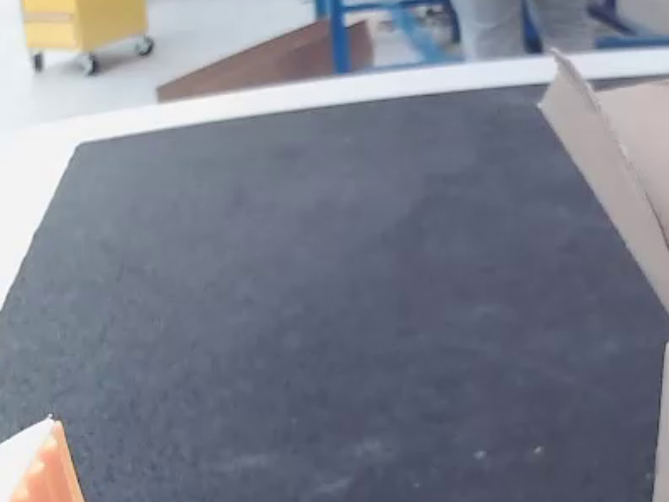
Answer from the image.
estimated 3D distance, the point at 658,247 to the point at 370,501:
6.8 inches.
depth at the point at 375,294:
22.7 inches.
depth at the point at 102,60:
183.3 inches.
Euclidean distance the point at 413,421 to the point at 102,60:
178.1 inches.
